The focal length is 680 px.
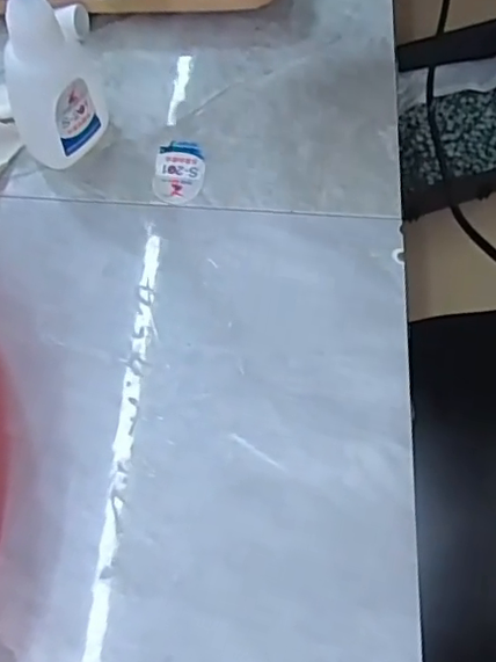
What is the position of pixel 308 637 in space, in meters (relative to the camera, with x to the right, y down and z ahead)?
(0.017, 0.086, 0.197)

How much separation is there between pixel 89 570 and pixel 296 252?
12.5 cm

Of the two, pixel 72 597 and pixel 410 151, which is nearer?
pixel 72 597

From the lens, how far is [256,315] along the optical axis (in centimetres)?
23.7

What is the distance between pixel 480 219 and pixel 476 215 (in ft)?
0.040

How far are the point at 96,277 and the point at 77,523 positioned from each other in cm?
8.4

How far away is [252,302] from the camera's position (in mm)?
239

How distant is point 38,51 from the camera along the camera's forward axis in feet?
0.704

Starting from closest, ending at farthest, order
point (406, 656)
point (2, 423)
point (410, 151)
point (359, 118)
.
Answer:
1. point (406, 656)
2. point (2, 423)
3. point (359, 118)
4. point (410, 151)

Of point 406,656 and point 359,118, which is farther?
point 359,118

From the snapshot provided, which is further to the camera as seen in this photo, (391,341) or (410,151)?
(410,151)

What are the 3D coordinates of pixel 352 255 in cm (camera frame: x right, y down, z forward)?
(3.8, -2.7, 24.5)

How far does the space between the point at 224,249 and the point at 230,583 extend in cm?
11.2

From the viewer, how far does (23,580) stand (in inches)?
7.93

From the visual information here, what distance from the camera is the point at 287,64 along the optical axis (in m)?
0.281

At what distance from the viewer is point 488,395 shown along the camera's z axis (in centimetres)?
47.5

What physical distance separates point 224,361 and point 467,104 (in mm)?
1208

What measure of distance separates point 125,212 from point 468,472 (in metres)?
0.326

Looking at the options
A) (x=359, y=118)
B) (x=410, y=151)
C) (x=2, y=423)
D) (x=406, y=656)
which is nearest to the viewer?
(x=406, y=656)

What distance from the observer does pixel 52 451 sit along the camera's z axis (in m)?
0.216

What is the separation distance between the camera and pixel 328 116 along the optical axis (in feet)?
0.886

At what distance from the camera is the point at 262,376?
0.228 m

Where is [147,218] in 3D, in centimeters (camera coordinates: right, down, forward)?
(-3.7, -4.2, 25.1)
